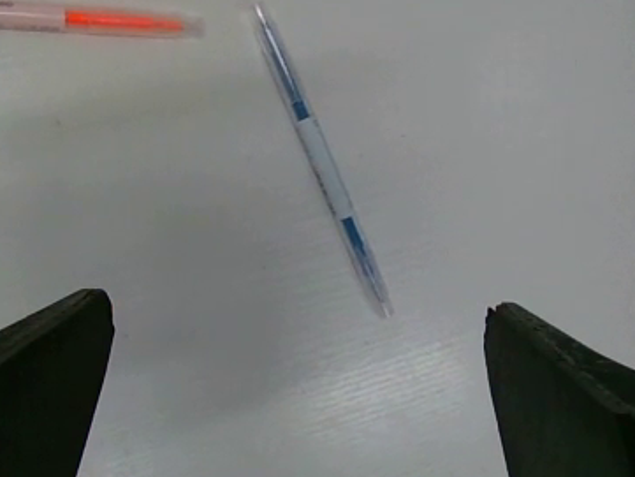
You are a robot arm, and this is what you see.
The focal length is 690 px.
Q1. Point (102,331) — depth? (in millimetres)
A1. 148 mm.

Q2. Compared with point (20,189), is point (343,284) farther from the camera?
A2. Yes.

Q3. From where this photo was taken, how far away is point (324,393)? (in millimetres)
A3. 323 mm.

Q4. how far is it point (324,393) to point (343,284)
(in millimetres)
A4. 52 mm.

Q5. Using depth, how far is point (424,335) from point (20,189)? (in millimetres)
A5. 196 mm.

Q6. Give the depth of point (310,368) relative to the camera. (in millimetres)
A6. 319 mm.

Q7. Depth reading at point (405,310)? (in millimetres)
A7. 337 mm.

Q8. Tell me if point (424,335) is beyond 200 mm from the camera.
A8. Yes.

